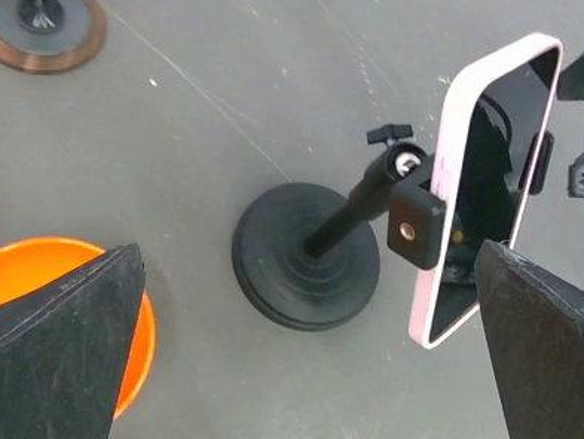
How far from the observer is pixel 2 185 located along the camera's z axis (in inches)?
15.49

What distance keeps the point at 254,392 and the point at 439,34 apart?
391 millimetres

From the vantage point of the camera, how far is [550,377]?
0.104 meters

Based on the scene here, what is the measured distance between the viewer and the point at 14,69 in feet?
1.396

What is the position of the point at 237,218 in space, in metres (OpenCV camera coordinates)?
(-0.041, -0.001, 0.435)

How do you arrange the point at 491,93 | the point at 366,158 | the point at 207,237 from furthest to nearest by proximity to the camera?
the point at 366,158
the point at 207,237
the point at 491,93

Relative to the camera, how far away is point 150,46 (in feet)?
1.537

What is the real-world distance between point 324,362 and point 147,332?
0.136 metres

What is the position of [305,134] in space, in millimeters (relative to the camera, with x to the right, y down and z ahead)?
(11, -71, 481)

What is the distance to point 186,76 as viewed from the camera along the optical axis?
1.536 feet

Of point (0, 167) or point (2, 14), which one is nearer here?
point (0, 167)

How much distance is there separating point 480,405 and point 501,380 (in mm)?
335

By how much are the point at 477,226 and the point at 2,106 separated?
33.9cm

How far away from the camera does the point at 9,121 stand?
411 mm

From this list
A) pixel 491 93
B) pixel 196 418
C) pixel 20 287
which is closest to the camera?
pixel 491 93

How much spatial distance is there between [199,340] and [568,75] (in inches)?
10.78

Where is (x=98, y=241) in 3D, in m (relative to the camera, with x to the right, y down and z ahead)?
(-0.131, 0.015, 0.398)

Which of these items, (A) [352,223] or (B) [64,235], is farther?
(B) [64,235]

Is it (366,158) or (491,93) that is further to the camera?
(366,158)

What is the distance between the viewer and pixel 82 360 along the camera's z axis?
0.372 ft

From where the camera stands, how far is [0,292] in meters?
0.332

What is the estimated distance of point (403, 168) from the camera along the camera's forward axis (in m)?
0.278
